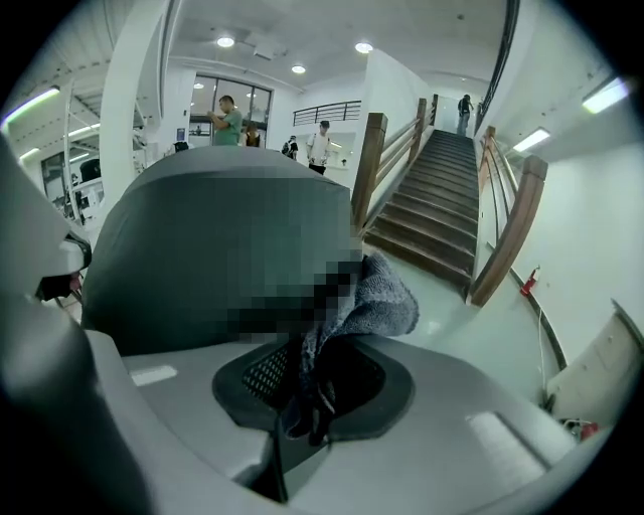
(1) Which one is deeper in the image, the spot at (423, 136) or the spot at (456, 219)?
Solution: the spot at (423, 136)
(2) how far away is the spot at (265, 130) from the wooden staircase at pixel (443, 191)
Answer in centimeters.
Solution: about 772 cm
(3) How far from the camera would you say the spot at (265, 130) is? Answer in centimeters.
Solution: about 584 cm
(4) What is the distance between the camera and the spot at (456, 218)? Answer in centimeters.
Solution: about 147 cm
(5) How far off is the wooden staircase at pixel (443, 191) from whoever took this picture? Answer in centimeters.
Solution: about 175 cm
(6) What's the distance to the spot at (377, 209) from the camera position? Answer in centimeters.
Solution: about 177 cm
(7) What's the depth to the spot at (270, 145)? Answer in centimeters.
Solution: about 622 cm
